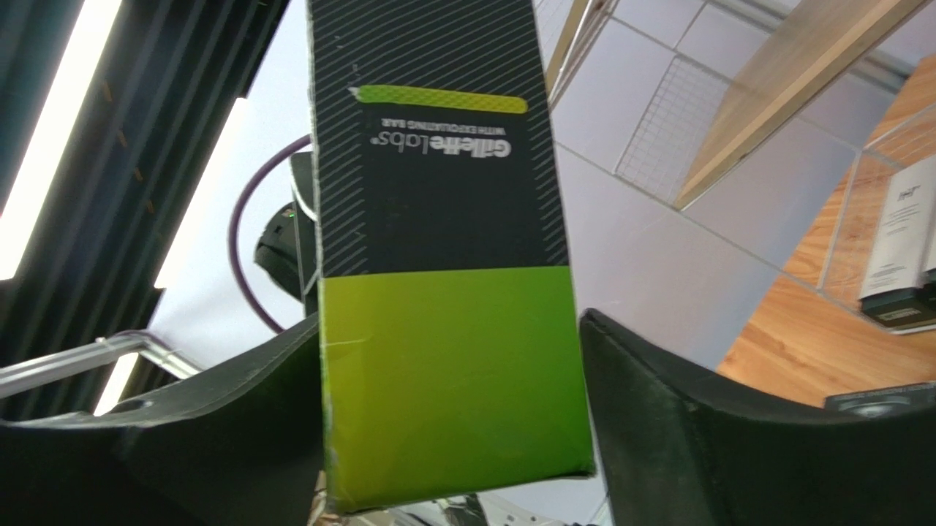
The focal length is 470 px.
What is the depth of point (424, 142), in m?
0.10
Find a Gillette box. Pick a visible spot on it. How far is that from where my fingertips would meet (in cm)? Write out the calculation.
Where the fingertips would meet: pixel (460, 315), depth ≈ 14.9 cm
Gillette box: pixel (456, 411), depth ≈ 9.1 cm
Ahead = object depth − fingertip depth = 9.1 − 14.9 = -5.8 cm
Right of the fingertips ≈ 0.0 cm
Down from the fingertips ≈ 1.2 cm
Distance = √(ahead² + right² + down²) = √((-5.8)² + 0.0² + 1.2²) = 5.9 cm
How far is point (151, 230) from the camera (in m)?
2.30
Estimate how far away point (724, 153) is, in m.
0.40
